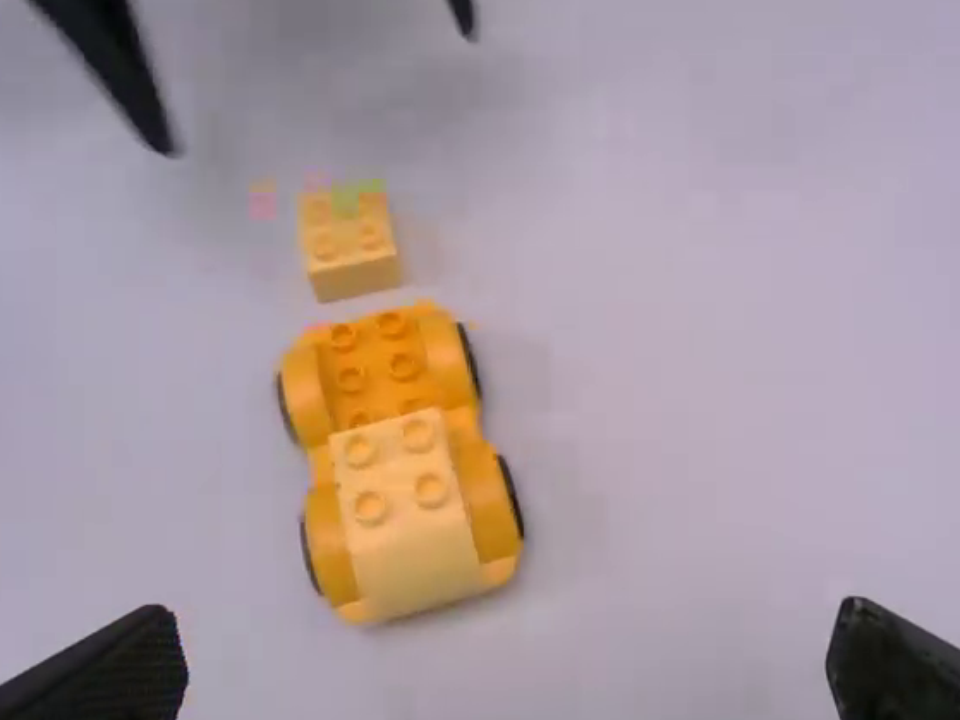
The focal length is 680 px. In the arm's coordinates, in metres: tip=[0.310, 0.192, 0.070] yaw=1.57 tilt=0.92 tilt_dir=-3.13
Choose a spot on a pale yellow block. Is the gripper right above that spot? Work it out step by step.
Pale yellow block: at (402, 509)
Where the gripper would land: (512, 685)
Error right in the picture: about -0.027 m
Error up in the picture: about 0.039 m
Picture right, in the arm's axes = (cos(yaw), sin(yaw)) = (cos(1.57), sin(1.57)) = (0.001, 1.000)
Picture up, in the arm's axes = (-sin(yaw), cos(yaw)) = (-1.000, 0.001)
Move = error right * picture right + error up * picture up = -0.027 * (0.001, 1.000) + 0.039 * (-1.000, 0.001) = (-0.039, -0.027) m
Goal = tip + move = (0.310, 0.192) + (-0.039, -0.027) = (0.271, 0.165) m
Distance to move = sqrt((-0.039)^2 + (-0.027)^2) = 0.047 m
Lined up (within 0.02 m)? 0.047 >= 0.02, so no
